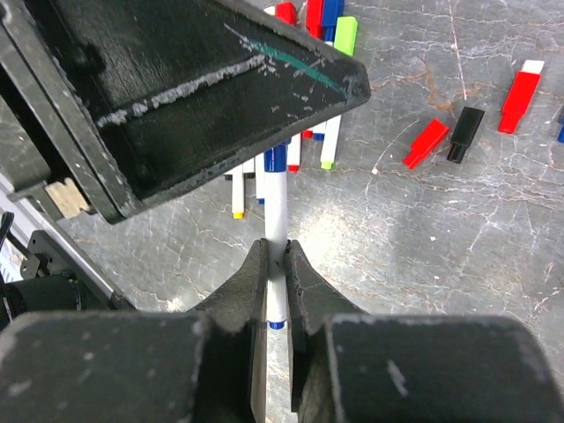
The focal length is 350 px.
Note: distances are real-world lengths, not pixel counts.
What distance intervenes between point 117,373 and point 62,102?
70 mm

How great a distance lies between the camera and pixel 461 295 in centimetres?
22.2

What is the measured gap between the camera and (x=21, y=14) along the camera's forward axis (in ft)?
0.24

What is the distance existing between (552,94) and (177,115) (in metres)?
0.22

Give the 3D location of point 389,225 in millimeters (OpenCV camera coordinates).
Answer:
(75, 9, 242)

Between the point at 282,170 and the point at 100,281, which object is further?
the point at 100,281

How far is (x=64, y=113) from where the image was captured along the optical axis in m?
0.08

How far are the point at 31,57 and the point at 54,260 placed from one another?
0.40 metres

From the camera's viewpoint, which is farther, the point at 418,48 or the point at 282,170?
the point at 418,48

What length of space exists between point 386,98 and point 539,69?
8.7 centimetres

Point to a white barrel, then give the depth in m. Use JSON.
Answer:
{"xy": [275, 211], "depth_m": 0.139}

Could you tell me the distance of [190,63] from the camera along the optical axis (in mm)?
92

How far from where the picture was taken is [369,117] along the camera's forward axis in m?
0.25

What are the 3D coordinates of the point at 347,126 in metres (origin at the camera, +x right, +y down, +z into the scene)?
(0.049, -0.063, 0.254)

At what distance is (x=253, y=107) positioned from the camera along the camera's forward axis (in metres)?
0.10

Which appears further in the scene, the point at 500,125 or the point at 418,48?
the point at 418,48

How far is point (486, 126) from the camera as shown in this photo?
21.4 centimetres

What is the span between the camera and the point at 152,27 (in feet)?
0.29
